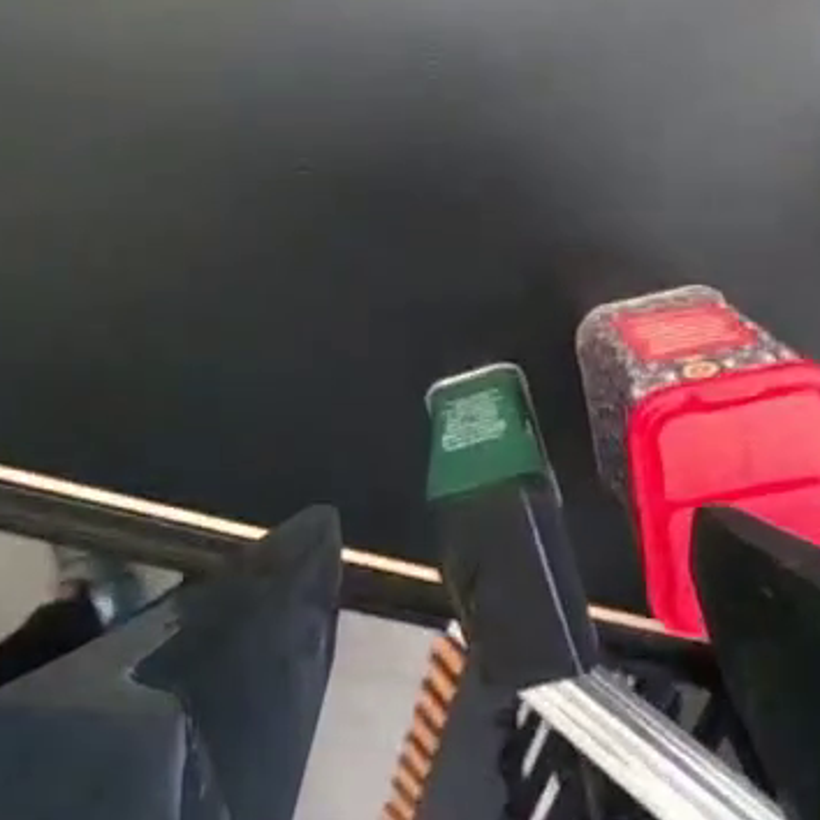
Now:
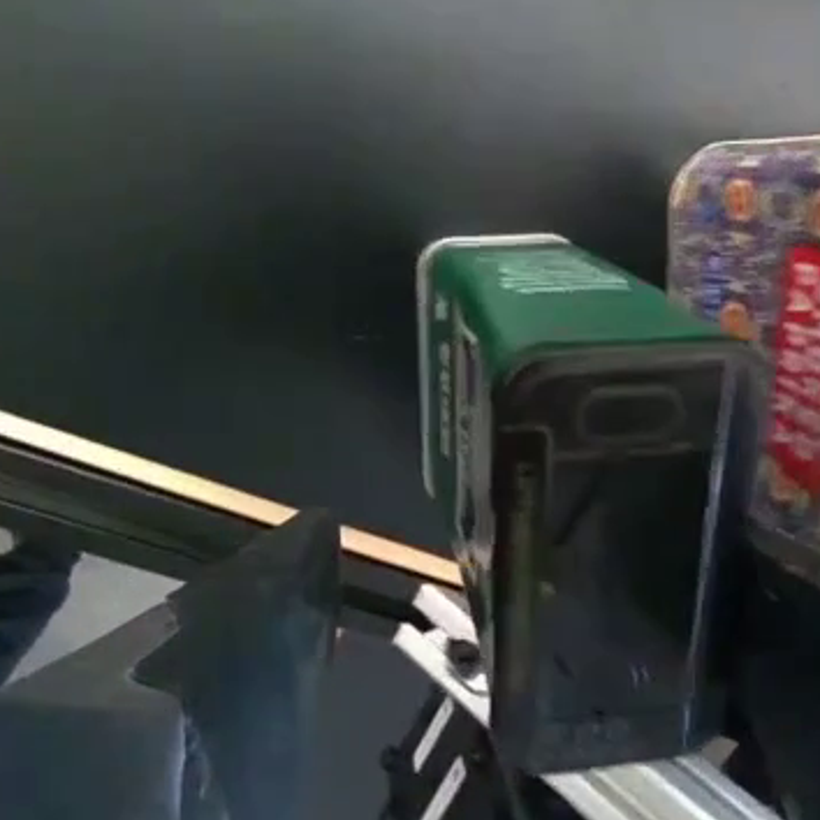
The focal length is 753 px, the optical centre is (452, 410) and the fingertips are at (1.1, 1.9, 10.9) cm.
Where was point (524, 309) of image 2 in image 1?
[443, 464]
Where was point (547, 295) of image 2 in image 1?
[457, 451]
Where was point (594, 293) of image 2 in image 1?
[480, 444]
